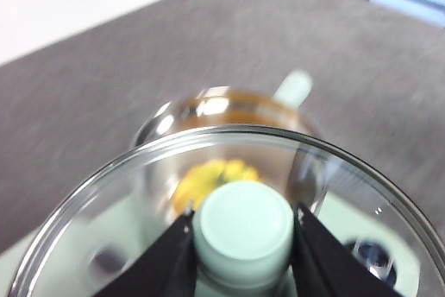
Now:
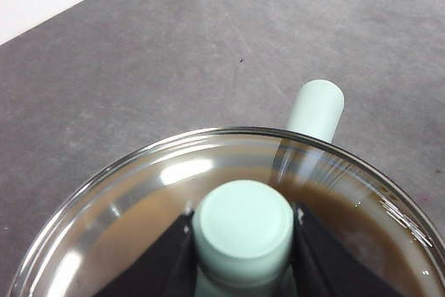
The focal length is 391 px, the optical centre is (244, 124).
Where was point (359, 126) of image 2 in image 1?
[332, 118]
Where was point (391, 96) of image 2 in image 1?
[360, 101]
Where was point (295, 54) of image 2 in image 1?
[298, 64]
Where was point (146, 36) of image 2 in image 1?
[191, 37]
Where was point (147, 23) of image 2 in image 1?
[192, 28]
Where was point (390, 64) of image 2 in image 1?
[367, 80]
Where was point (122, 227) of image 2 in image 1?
[178, 121]
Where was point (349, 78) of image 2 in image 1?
[334, 86]
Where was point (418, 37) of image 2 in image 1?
[394, 64]
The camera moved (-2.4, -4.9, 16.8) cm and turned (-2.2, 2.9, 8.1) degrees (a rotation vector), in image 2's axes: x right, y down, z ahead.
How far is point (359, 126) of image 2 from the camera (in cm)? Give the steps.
In image 1: (332, 118)
Lens distortion: small
Corrected for the turn = (332, 118) rotated by (2.2, -2.9, -8.1) degrees = (309, 92)
Parallax in x = 309 - 359 = -50 px
Pixels from centre = 309 - 244 = 65 px
Depth = (focal length * move right - pixels from centre * move ahead) / parallax = (391 * (-2.4) - 65 * 16.8) / (-50) = (-938.4 - 1092) / (-50) = -2030.4 / (-50) = 40.6 cm
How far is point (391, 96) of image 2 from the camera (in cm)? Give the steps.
In image 1: (360, 101)
Lens distortion: small
Corrected for the turn = (360, 101) rotated by (2.2, -2.9, -8.1) degrees = (334, 72)
Parallax in x = 334 - 391 = -57 px
Pixels from centre = 334 - 244 = 90 px
Depth = (focal length * move right - pixels from centre * move ahead) / parallax = (391 * (-2.4) - 90 * 16.8) / (-57) = (-938.4 - 1512) / (-57) = -2450.4 / (-57) = 43.0 cm
